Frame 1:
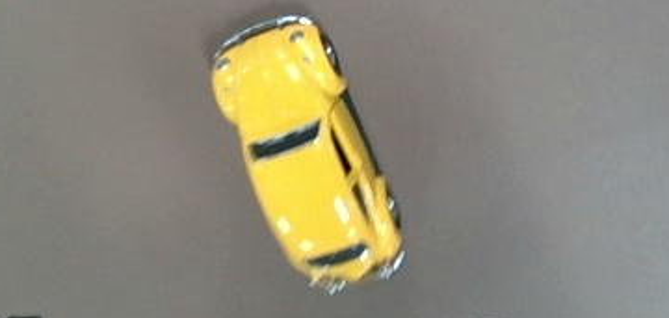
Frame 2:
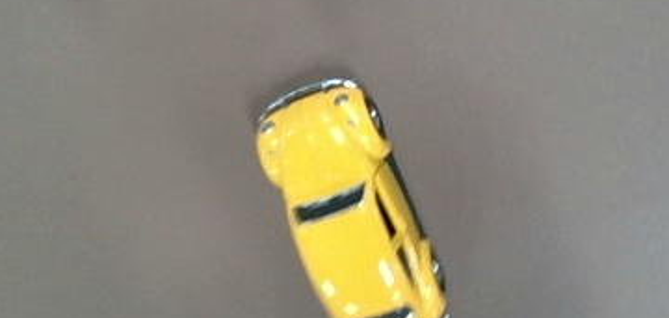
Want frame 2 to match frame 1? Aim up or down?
down
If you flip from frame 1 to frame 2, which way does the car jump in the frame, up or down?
down
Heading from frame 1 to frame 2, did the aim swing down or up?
up
